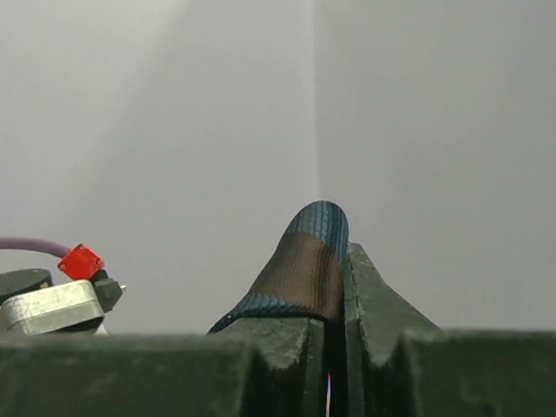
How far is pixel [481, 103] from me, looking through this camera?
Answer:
~641mm
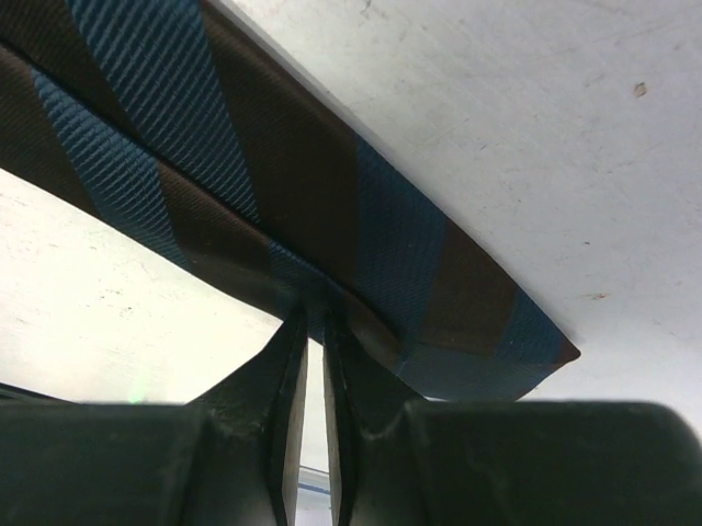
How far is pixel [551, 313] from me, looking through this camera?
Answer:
~133mm
